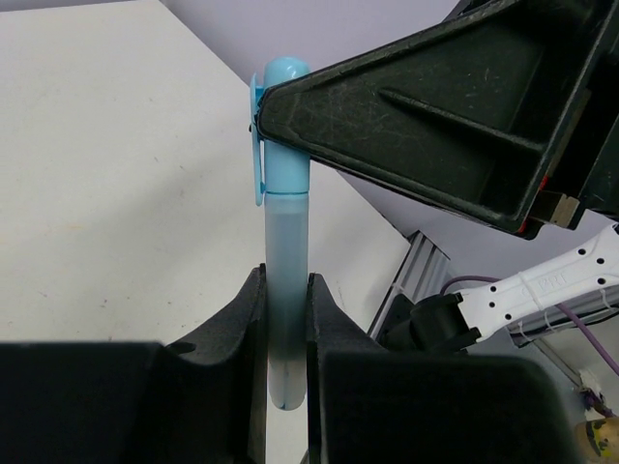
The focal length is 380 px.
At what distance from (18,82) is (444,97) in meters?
0.58

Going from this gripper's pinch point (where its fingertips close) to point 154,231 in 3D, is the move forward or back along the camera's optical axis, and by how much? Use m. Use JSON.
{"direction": "forward", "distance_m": 0.329}

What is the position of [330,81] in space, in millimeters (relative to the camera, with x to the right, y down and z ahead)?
(6, -42, 104)

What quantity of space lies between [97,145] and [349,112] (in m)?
0.49

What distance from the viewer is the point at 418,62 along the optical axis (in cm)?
10.6

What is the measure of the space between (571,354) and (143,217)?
0.94 metres

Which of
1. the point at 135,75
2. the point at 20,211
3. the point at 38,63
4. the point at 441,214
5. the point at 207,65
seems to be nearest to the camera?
the point at 20,211

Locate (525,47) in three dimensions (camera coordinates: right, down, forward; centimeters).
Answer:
(6.3, -5.4, 10.9)

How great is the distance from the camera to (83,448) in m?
0.03

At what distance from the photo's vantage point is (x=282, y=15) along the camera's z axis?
0.67 metres

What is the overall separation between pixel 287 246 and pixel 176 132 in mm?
526

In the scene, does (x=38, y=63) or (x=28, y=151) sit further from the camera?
(x=38, y=63)

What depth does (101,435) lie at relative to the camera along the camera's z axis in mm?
30

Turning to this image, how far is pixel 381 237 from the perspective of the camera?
0.72 m

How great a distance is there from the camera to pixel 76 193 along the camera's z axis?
1.474ft

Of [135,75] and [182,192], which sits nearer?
[182,192]

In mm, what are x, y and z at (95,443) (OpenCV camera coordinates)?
(-17, 17, 30)

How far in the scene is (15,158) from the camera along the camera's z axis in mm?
432

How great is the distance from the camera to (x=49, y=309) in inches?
14.75

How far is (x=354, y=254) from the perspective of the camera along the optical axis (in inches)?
25.87

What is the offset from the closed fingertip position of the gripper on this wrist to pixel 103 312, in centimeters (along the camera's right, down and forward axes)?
(-21.2, 6.5, 24.9)

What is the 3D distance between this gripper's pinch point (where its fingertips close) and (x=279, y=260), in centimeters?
3.1

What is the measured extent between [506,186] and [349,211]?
0.60 m

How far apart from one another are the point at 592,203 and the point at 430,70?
0.201 ft

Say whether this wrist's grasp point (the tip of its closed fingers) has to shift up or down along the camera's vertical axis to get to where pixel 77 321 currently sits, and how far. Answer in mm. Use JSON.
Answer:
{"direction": "down", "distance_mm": 71}

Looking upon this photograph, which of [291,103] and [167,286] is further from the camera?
[167,286]

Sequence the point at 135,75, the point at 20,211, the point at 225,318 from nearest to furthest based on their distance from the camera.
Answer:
the point at 225,318 → the point at 20,211 → the point at 135,75
